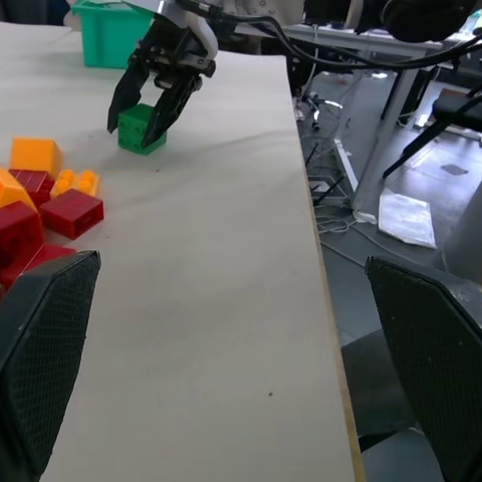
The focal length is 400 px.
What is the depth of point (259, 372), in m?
0.195
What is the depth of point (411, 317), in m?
0.082
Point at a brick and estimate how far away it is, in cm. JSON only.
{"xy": [72, 211], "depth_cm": 25.5}
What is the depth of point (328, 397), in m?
0.190
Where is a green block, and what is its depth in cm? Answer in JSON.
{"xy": [133, 121], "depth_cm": 35.9}
